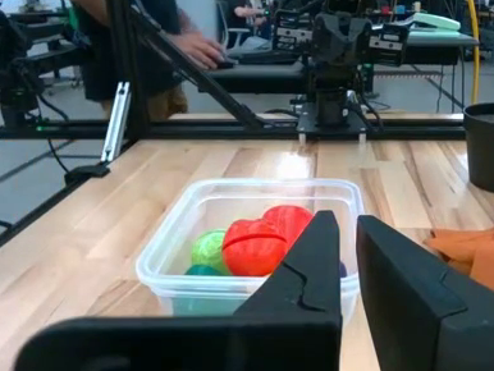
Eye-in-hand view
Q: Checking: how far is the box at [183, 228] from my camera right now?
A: About 367 mm from the camera.
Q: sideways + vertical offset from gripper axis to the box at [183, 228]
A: Move 117 mm left and 128 mm down.
